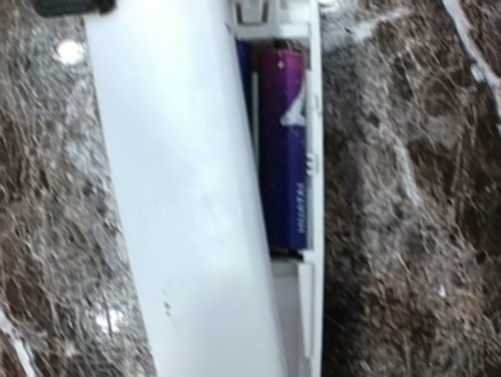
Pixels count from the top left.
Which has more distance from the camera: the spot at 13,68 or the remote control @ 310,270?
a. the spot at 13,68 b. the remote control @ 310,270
a.
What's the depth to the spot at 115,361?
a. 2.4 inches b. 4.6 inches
b.
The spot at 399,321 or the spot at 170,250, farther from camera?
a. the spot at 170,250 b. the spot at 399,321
b.
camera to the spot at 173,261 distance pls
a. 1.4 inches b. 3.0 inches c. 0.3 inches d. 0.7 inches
b.
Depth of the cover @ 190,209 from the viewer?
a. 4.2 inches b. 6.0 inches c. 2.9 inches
c.
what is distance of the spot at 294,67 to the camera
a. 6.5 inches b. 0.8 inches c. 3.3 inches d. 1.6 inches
c.
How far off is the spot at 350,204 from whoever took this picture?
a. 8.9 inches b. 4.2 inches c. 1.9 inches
b.
